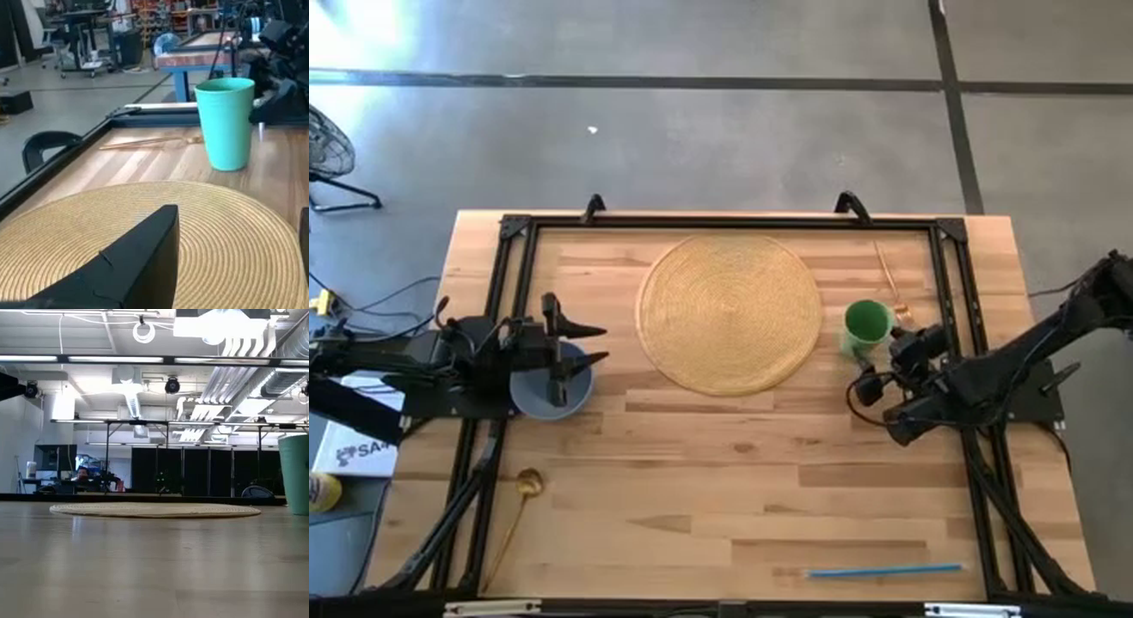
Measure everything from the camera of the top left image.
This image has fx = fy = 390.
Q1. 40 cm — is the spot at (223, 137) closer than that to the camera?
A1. no

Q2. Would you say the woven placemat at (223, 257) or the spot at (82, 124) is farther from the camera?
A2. the spot at (82, 124)

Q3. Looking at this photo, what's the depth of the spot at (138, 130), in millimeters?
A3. 796 mm

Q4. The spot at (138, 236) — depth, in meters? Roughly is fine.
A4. 0.08 m

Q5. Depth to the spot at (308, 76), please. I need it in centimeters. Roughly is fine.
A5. 48 cm

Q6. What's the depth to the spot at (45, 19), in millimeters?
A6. 4913 mm

